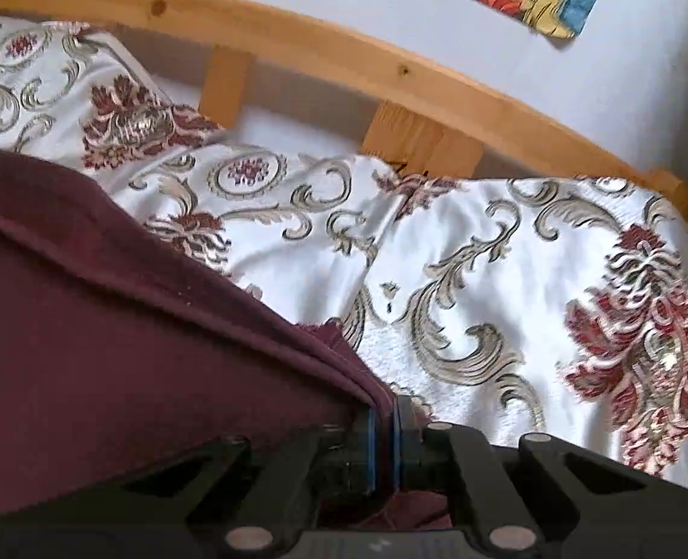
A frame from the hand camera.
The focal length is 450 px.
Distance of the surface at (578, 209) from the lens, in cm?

32.8

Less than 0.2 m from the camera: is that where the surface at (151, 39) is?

no

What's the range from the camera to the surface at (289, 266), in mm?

309

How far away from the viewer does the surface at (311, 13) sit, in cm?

44.9

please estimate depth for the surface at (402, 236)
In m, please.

0.346

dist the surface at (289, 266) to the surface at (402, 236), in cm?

9.3

